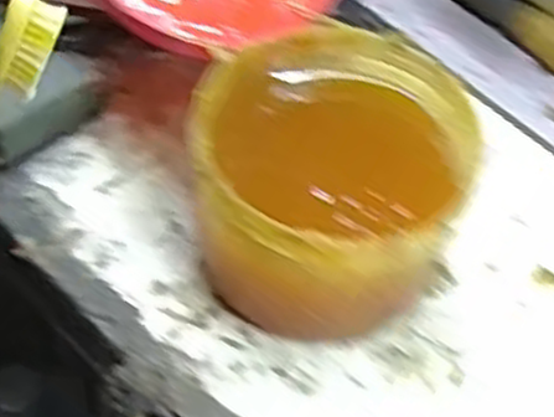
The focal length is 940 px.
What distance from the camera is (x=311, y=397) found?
41.4 cm

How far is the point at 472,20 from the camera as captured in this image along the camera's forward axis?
56.0cm

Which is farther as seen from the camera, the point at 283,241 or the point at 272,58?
the point at 272,58

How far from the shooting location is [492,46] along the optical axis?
1.801ft

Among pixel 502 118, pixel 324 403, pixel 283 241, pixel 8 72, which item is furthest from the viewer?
pixel 502 118

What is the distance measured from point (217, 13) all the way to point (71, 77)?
8.8 cm

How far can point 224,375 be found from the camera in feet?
1.372

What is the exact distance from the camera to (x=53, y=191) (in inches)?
18.32

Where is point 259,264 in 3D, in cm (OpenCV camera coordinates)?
(-0.7, 2.4, 39.6)

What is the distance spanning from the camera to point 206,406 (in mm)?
408

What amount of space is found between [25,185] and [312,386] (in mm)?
173

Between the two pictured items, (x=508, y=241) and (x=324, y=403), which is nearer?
(x=324, y=403)

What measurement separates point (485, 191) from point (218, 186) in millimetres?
169

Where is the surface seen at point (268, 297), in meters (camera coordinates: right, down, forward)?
(-0.004, 0.038, 0.408)

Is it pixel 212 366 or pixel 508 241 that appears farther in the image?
pixel 508 241

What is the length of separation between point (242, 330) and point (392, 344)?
0.068 metres

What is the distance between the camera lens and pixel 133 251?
1.467 ft

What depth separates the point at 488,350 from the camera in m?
0.438

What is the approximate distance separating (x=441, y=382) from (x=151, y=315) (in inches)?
5.22

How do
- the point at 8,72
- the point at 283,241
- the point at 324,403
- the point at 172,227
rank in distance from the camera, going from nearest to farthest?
the point at 8,72
the point at 283,241
the point at 324,403
the point at 172,227

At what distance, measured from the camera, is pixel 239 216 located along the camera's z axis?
0.385m

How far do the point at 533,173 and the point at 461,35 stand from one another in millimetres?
100

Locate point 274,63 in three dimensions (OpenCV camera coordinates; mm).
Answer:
(-1, -65, 422)
